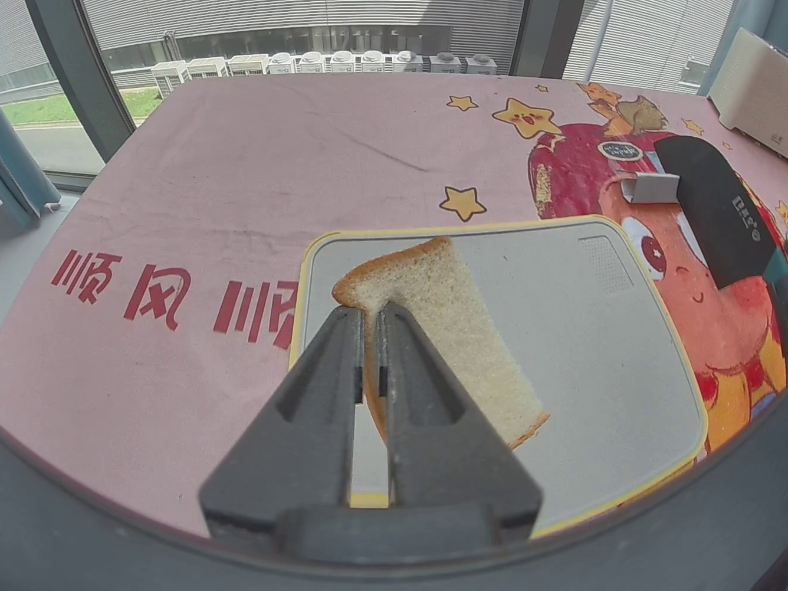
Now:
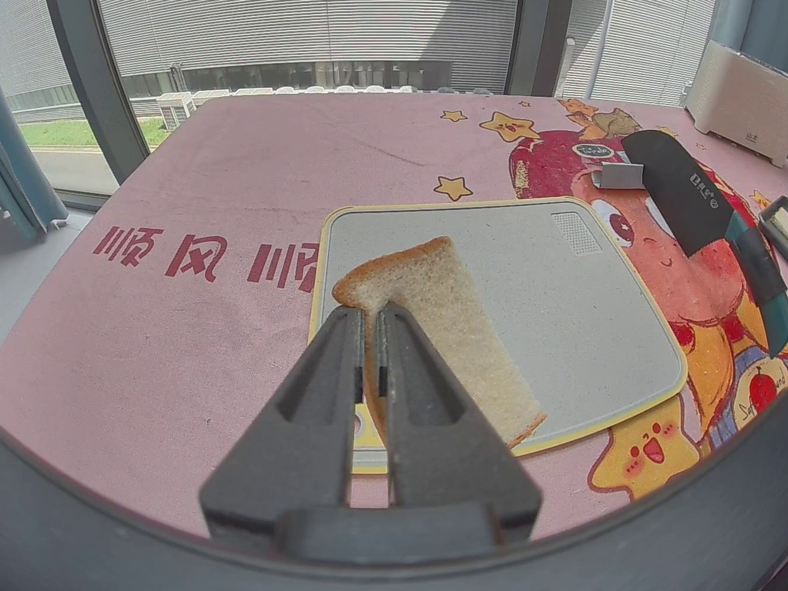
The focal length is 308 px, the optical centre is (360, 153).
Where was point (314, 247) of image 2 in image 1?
[292, 287]
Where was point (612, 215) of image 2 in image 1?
[644, 238]
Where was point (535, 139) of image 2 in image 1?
[556, 135]
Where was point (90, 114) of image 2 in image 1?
[71, 94]
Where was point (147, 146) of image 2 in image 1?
[134, 122]
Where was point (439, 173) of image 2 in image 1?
[446, 182]
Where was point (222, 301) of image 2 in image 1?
[185, 355]
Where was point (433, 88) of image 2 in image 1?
[433, 53]
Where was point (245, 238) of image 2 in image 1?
[211, 272]
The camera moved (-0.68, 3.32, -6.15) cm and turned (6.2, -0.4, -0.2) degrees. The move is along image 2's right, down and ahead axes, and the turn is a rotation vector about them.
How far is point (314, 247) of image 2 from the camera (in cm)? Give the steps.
In image 1: (292, 287)
Lens distortion: too large to triangulate
Depth ~ 24.6 cm
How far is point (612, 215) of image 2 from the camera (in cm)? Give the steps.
In image 1: (644, 238)
Lens distortion: too large to triangulate
Depth ~ 25.2 cm
